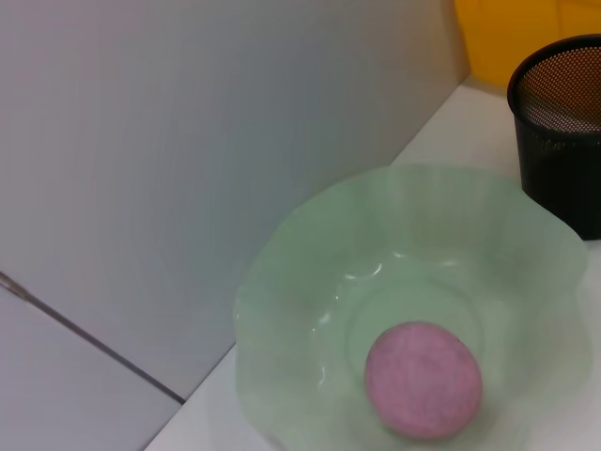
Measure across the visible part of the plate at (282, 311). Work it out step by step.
Real size ≈ 21.1 cm
Edge pixels: (235, 307), (577, 307)
Size in the image = 577 - 235 = 342 px
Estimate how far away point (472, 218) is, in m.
0.386
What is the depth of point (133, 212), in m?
0.330
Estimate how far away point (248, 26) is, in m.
0.331
